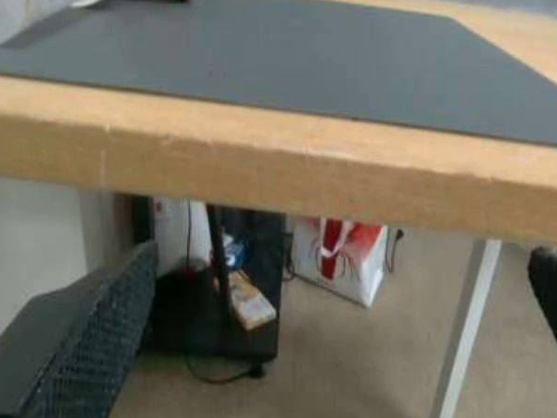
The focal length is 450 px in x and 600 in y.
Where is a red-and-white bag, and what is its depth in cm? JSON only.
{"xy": [344, 257], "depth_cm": 139.0}
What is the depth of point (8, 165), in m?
0.180
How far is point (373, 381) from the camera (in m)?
1.200
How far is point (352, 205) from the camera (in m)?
0.183
